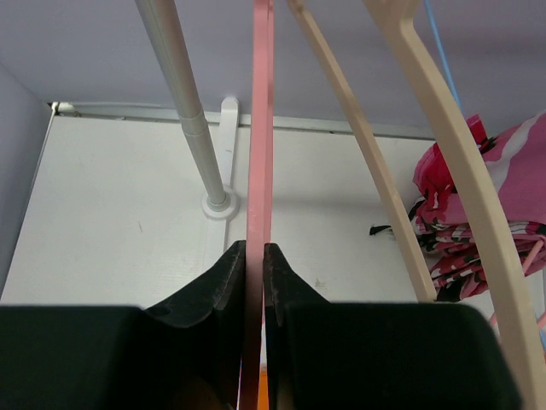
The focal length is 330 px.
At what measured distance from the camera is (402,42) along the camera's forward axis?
16.1 centimetres

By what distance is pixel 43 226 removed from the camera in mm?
541

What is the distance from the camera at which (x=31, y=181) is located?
0.57m

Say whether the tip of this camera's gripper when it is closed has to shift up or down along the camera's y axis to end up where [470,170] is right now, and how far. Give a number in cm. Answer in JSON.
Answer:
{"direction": "up", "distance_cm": 3.3}

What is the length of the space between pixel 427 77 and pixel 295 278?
11.4 cm

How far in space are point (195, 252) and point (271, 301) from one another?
1.521ft

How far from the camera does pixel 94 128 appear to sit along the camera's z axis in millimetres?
595

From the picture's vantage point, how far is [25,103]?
0.56 metres

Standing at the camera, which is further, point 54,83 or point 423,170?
point 54,83

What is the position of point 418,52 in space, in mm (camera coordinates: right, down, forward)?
(70, -74, 155)

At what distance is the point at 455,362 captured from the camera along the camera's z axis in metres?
0.03

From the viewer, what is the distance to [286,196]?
0.56m

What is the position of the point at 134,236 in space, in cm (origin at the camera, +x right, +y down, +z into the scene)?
(-21.8, 4.2, 53.7)

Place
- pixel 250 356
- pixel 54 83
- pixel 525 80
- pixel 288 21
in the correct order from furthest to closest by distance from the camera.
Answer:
pixel 54 83 > pixel 525 80 > pixel 288 21 > pixel 250 356

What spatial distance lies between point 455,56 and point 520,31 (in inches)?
2.75

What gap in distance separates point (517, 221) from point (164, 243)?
18.06 inches

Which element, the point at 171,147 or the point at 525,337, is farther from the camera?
the point at 171,147

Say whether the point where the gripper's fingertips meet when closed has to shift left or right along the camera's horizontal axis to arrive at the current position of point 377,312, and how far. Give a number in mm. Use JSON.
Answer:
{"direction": "right", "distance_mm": 16}

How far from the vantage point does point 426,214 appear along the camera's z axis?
0.44 m

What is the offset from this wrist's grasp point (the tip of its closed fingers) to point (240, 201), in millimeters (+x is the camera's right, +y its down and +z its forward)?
(-43, -32, 404)

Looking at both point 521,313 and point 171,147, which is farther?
point 171,147

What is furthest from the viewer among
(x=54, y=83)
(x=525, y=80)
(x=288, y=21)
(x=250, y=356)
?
(x=54, y=83)

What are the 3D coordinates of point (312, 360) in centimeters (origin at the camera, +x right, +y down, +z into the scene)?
(0.4, 1.4, 3.1)

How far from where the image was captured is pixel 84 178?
0.57m

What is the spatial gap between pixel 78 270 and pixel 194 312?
0.54 m

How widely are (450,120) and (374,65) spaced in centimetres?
37.0

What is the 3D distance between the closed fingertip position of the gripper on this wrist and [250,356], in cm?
5.2
